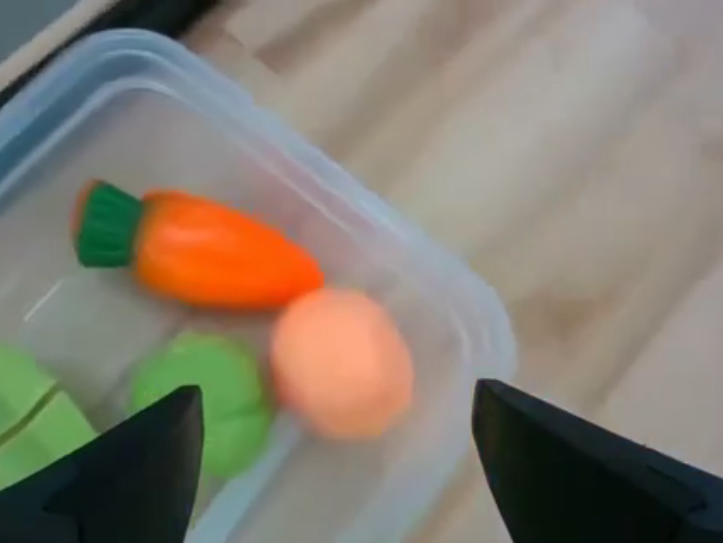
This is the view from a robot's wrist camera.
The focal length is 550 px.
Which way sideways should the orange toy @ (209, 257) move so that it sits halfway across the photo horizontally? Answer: right
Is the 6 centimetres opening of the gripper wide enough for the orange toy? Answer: yep
